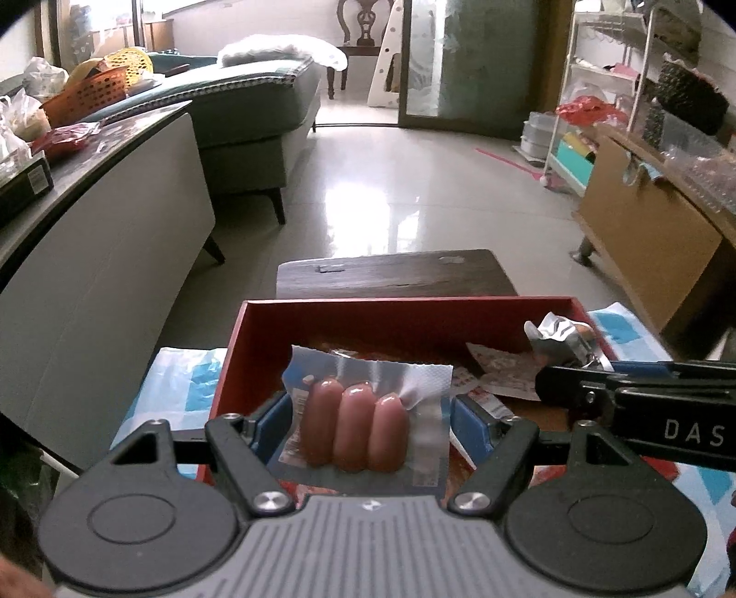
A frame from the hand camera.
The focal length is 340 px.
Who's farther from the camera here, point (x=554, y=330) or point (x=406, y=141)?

point (x=406, y=141)

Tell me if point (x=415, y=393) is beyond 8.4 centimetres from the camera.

yes

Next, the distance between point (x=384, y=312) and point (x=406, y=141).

~139.4 centimetres

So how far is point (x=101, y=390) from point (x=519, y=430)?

~46.3 centimetres

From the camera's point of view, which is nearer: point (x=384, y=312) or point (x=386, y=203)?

point (x=384, y=312)

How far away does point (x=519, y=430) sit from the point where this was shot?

~9.0 centimetres

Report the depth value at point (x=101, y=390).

~33.2 centimetres

